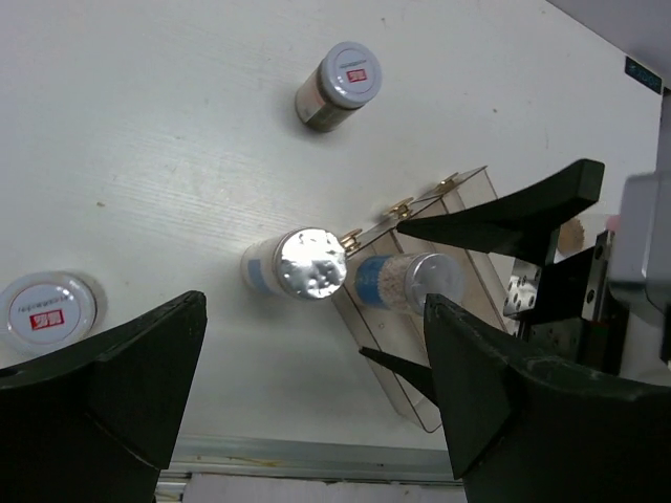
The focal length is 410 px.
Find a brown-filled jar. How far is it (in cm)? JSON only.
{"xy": [346, 81], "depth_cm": 39.7}
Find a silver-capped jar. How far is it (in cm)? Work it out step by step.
Pixel: (299, 264)
Opposite edges: (294, 231), (294, 298)
Size in pixels = 298 - 231 = 67 px
Physical size ≈ 5.1 cm
Distance = focal length · physical size / size in pixels = 410 · 5.1 / 67 = 31.2 cm
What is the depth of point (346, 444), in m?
0.485
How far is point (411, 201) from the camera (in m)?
0.489
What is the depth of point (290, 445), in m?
0.459
